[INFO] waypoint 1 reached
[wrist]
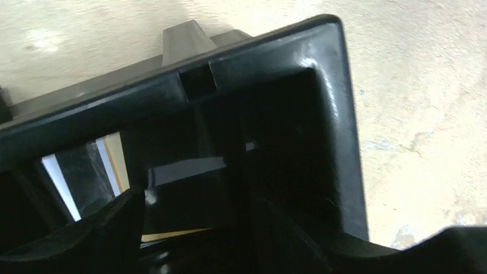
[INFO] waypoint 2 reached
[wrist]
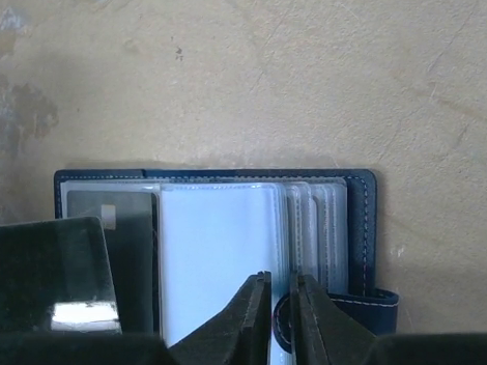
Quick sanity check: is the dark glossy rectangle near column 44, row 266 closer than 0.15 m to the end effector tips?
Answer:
Yes
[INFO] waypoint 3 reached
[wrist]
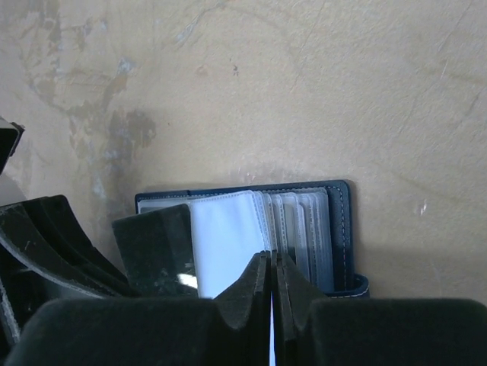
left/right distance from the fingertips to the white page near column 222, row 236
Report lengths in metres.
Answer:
Left: 0.026 m
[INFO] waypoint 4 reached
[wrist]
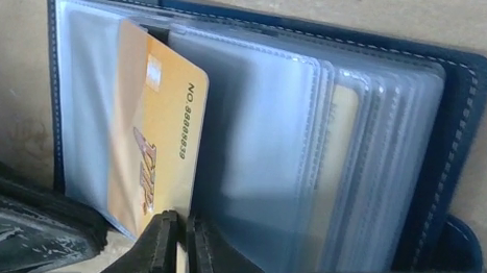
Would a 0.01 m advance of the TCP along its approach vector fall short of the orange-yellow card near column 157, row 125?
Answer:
Yes
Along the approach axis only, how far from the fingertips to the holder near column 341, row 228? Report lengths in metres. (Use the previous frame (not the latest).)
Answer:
Approximately 0.016 m
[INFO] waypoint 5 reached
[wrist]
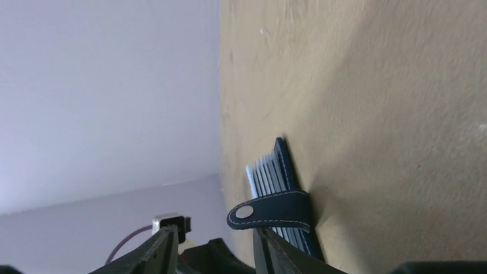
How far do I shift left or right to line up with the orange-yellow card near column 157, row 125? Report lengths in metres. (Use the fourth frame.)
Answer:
Left: 0.008 m
